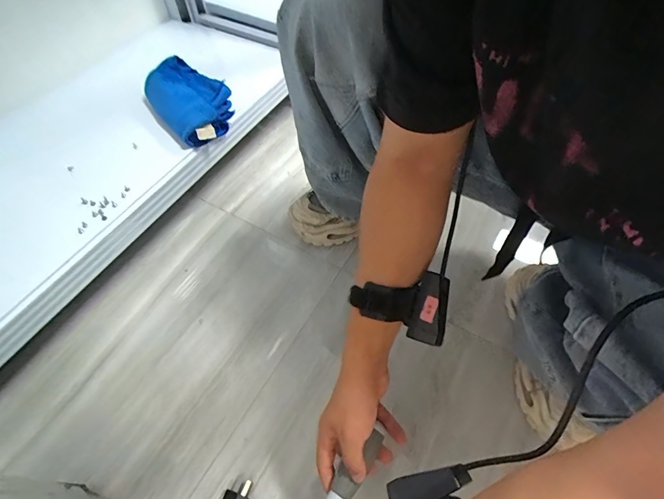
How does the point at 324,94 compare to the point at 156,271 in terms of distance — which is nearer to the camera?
the point at 324,94

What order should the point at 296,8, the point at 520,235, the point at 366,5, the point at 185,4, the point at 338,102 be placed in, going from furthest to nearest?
the point at 185,4 > the point at 520,235 > the point at 338,102 > the point at 296,8 > the point at 366,5

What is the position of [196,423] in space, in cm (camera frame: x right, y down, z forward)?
(-19.8, 25.3, 55.2)

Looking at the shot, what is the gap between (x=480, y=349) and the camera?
60.9cm

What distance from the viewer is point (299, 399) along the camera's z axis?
0.567 meters

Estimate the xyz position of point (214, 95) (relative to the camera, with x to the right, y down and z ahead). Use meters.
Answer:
(-0.207, -0.270, 0.663)

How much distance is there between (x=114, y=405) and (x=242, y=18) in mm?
1090

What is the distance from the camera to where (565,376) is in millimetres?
372

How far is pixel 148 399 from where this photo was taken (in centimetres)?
57.3

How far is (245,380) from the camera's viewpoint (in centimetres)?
58.5

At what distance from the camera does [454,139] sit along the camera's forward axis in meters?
0.342

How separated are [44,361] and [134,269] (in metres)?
0.193

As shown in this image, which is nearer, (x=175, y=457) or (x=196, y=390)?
(x=175, y=457)

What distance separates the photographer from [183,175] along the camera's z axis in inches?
26.09

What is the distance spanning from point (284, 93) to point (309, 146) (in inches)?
15.22

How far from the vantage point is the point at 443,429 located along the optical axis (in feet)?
1.779

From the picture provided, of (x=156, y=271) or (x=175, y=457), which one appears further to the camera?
(x=156, y=271)

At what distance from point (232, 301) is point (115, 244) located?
20.5cm

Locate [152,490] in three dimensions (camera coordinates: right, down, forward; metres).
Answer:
(-0.238, 0.320, 0.502)

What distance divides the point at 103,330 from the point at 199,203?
29.0 centimetres

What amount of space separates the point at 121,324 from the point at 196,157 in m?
0.313

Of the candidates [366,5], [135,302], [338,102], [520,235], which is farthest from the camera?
[135,302]

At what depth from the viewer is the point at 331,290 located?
2.167 feet
